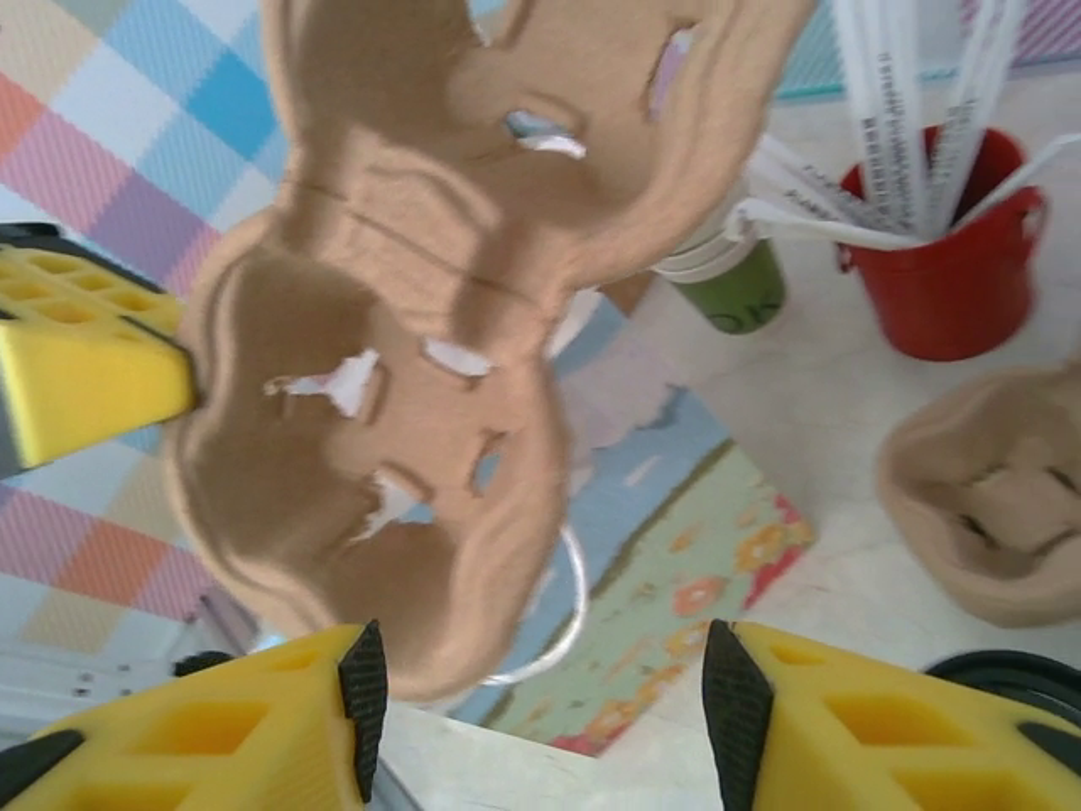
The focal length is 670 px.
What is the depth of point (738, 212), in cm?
35.2
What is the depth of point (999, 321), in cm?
40.3
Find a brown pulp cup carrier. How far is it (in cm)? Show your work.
Location: (982, 468)
Edge pixels: (979, 379), (979, 615)
Size in the image = 615 − 379 = 236 px
Actual size ≈ 11.4 cm
Depth = focal length × actual size / size in the image = 670 × 11.4 / 236 = 32.4 cm
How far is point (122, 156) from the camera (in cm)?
68.9
